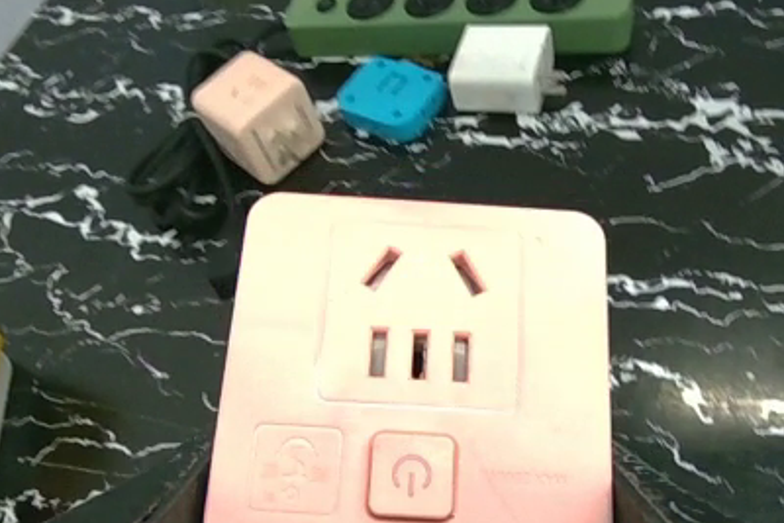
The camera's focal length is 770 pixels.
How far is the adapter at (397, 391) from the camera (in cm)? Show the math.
Actual span ≈ 5.8 cm
Edges: (223, 380), (608, 406)
Span in pixels = √((608 - 223)² + (406 - 380)²) = 386 px
Depth = focal length × actual span / span in pixels = 770 × 5.8 / 386 = 11.6 cm
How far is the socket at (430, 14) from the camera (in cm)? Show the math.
Actual span ≈ 24.9 cm
Edges: (285, 17), (632, 12)
Span in pixels = √((632 - 285)² + (17 - 12)²) = 347 px
Depth = focal length × actual span / span in pixels = 770 × 24.9 / 347 = 55.3 cm
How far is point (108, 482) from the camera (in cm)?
42.9
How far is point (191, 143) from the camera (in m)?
0.515
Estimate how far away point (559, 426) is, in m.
0.113
